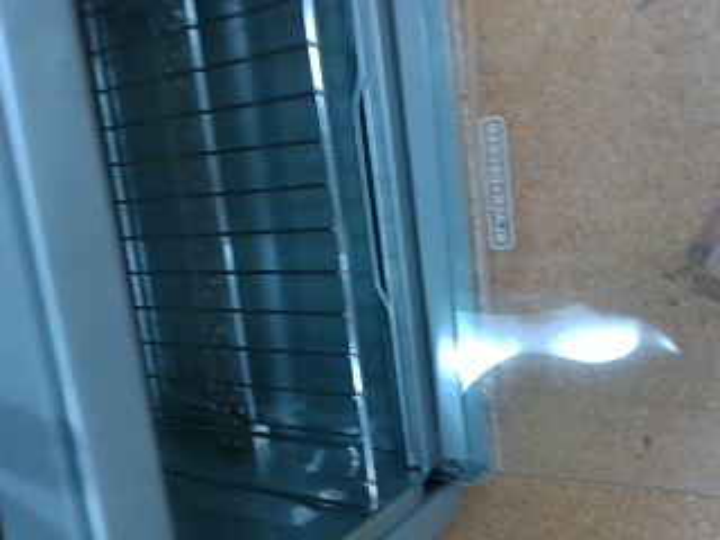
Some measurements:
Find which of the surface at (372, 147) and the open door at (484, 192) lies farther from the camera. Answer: The more distant is the open door at (484, 192).
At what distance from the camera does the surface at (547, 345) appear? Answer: 38.4 cm from the camera.
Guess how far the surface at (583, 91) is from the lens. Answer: Looks like 34.8 cm.
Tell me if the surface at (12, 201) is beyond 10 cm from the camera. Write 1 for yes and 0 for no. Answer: 1
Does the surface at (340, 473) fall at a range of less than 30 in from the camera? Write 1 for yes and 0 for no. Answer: 1
